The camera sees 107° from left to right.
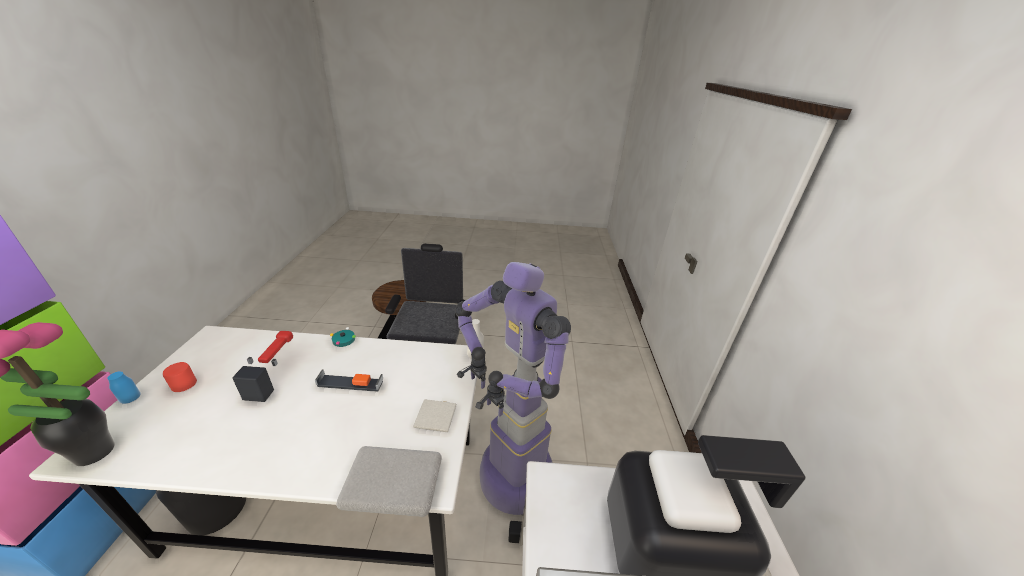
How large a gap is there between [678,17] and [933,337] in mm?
3481

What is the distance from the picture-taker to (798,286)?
1744mm

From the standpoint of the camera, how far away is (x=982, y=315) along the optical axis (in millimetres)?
1049

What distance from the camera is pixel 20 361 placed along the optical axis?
4.135 ft

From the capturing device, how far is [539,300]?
61.20 inches

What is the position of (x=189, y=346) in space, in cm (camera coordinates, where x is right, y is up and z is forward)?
(-172.6, -31.3, 205.0)

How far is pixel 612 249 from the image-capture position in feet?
16.886

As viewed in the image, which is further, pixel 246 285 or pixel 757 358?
pixel 246 285

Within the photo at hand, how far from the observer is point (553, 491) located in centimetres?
153.3

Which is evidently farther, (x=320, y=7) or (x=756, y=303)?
(x=320, y=7)

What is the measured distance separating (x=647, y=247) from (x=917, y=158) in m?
2.599

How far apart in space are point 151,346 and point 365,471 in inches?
97.27

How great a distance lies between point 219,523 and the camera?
78.29 inches

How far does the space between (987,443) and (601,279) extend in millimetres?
3476

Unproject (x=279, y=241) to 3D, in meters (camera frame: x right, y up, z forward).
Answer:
(-2.536, 0.507, 4.179)

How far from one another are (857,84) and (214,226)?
429.9cm

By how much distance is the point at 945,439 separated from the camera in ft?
3.661

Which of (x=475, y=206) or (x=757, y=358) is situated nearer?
(x=757, y=358)

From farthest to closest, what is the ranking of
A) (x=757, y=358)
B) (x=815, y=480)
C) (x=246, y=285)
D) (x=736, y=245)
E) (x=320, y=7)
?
1. (x=320, y=7)
2. (x=246, y=285)
3. (x=736, y=245)
4. (x=757, y=358)
5. (x=815, y=480)

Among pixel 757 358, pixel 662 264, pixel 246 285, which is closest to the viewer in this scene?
pixel 757 358

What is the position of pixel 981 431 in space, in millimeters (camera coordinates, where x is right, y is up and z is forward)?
(1265, -387, 1033)

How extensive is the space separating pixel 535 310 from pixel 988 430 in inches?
51.51

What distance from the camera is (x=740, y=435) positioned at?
2.094 m
